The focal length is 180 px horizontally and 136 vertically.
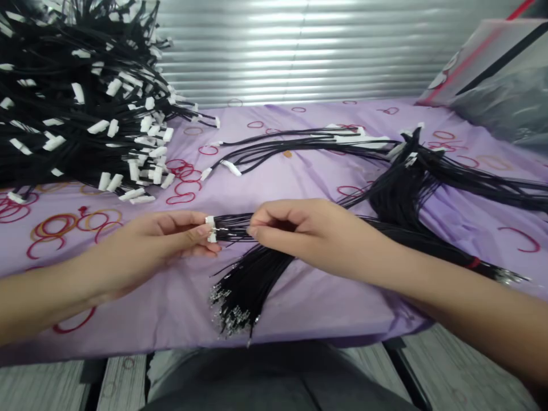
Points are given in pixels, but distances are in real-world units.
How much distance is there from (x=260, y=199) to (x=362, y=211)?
0.447 feet

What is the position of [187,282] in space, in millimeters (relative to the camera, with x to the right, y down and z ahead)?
(-84, 101, 162)

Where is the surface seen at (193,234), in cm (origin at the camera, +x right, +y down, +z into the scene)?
(-7.0, 3.4, 14.6)

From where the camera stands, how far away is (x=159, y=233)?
13.1 cm

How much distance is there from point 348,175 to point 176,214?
0.890 feet

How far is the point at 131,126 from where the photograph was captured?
221 millimetres

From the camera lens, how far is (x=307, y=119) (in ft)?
1.462

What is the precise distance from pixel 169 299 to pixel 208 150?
30.6 centimetres

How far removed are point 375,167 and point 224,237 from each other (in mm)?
298

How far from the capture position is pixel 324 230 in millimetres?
129

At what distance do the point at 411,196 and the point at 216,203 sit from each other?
10.41 inches

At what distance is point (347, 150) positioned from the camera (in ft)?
1.218

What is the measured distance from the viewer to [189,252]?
169mm

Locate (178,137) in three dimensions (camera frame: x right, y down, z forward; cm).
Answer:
(-19.9, -19.3, 34.3)

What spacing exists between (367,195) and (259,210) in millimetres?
186

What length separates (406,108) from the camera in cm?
53.7

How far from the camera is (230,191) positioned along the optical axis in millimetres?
258

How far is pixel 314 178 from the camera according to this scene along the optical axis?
302 millimetres
